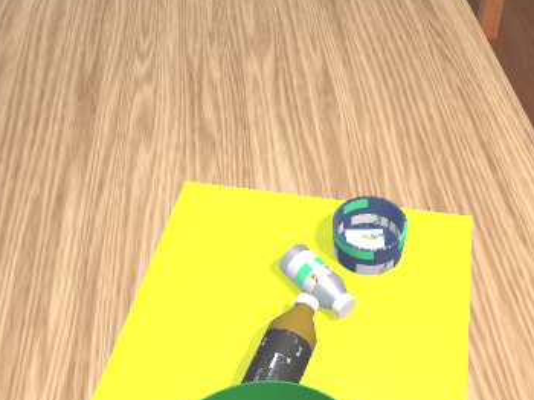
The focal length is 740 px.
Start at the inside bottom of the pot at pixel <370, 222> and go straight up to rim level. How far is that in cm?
4.7

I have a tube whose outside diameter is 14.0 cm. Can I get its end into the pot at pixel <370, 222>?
No.

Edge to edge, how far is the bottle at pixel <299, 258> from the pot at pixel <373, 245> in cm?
3.0

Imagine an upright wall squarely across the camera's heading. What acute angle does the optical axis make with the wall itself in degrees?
45

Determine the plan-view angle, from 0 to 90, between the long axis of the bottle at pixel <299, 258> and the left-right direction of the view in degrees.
53

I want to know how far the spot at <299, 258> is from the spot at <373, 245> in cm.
12.4

